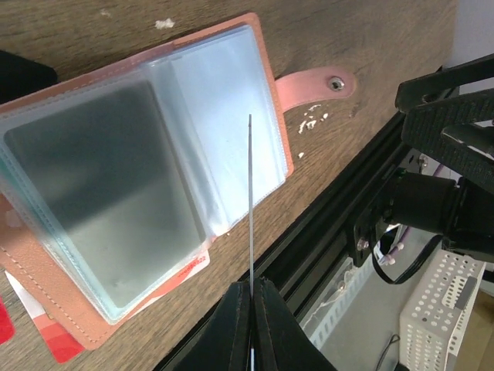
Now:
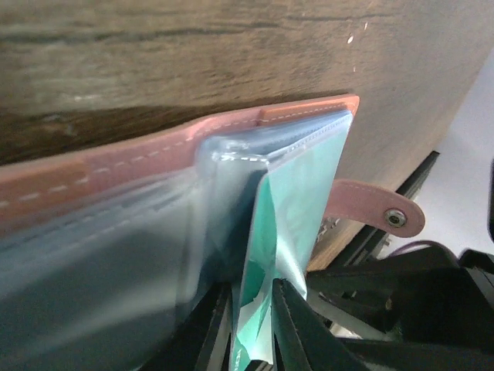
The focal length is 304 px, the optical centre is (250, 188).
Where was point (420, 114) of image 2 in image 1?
[379, 22]
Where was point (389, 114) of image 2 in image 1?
[327, 18]
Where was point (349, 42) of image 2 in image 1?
out of view
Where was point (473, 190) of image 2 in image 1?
out of view
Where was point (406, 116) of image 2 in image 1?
[355, 22]
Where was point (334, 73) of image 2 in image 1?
out of view
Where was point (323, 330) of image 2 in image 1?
on the gripper
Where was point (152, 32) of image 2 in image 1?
out of view
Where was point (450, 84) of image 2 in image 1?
out of view
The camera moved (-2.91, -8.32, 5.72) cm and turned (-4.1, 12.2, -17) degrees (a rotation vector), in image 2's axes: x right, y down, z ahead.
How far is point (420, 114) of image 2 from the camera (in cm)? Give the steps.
In image 1: (379, 22)
Lens distortion: small
Without the rotation = (379, 22) rotated by (4.1, -12.2, 17) degrees = (355, 42)
Parallax in y = 42 − 114 = -72 px
Pixels from centre = 42 − 188 = -146 px
Depth = (focal length × move down − pixels from centre × move ahead) / parallax = (304 × (-8.32) − (-146) × 5.72) / (-72) = (-2529.28 − (-835.12)) / (-72) = -1694.16 / (-72) = 23.5 cm
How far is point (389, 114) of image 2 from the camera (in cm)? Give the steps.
In image 1: (327, 18)
Lens distortion: small
Without the rotation = (327, 18) rotated by (4.1, -12.2, 17) degrees = (312, 18)
Parallax in y = 18 − 114 = -96 px
Pixels from centre = 18 − 188 = -170 px
Depth = (focal length × move down − pixels from centre × move ahead) / parallax = (304 × (-8.32) − (-170) × 5.72) / (-96) = (-2529.28 − (-972.4)) / (-96) = -1556.88 / (-96) = 16.2 cm
